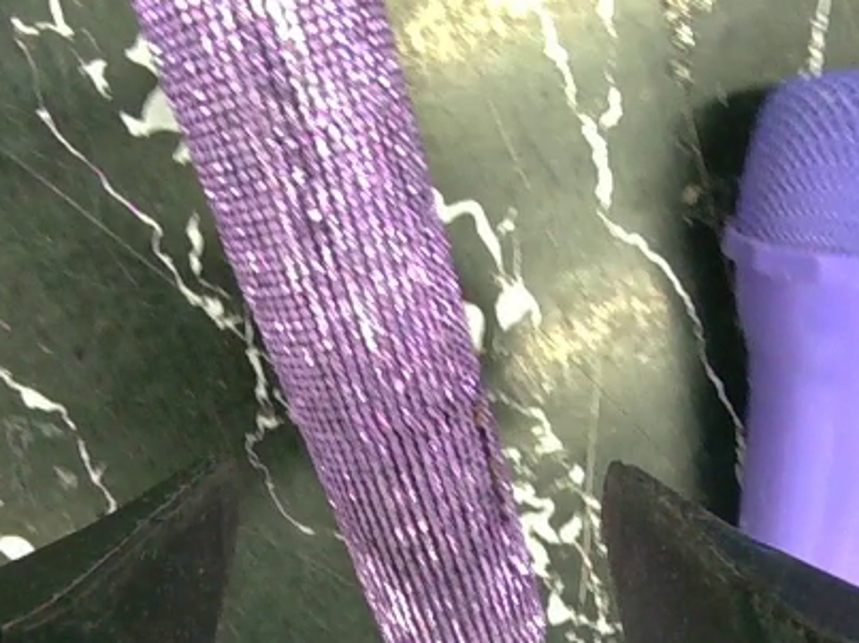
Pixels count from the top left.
Prompt: to reach the glittery purple microphone do the jaws go right? Return a boolean.
Response: False

